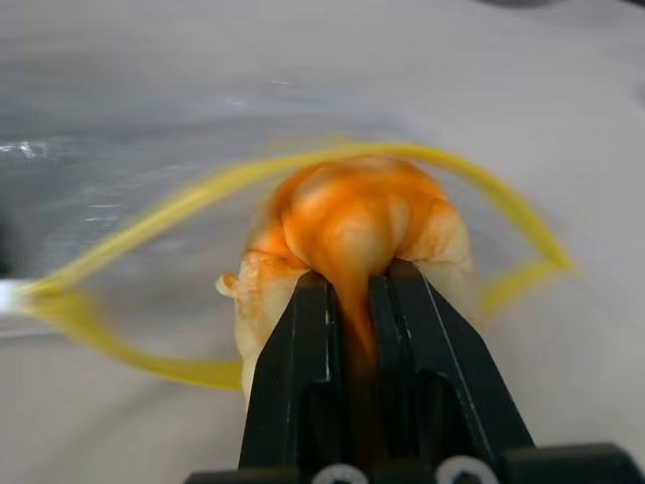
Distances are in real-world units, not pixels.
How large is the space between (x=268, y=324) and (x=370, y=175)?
0.137 ft

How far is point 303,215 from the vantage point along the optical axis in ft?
0.30

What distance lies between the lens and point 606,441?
119 millimetres

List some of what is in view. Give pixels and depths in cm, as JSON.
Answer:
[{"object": "soft orange-yellow snack bun", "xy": [353, 218], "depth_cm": 8.5}]

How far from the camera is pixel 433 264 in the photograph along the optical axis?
0.305 ft

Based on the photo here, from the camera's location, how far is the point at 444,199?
4.04 inches

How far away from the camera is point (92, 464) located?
0.10 metres

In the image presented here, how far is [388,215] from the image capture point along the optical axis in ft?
0.29

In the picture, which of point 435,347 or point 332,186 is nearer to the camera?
point 435,347

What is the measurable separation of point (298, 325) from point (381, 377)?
16 millimetres

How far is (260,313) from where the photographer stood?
89mm

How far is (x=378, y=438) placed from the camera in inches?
2.56

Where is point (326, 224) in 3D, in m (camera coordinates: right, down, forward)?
(0.001, -0.004, 0.086)

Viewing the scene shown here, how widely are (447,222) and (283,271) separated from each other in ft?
0.14

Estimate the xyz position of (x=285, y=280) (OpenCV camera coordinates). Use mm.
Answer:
(-8, 9, 90)

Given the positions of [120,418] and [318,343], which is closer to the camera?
[318,343]
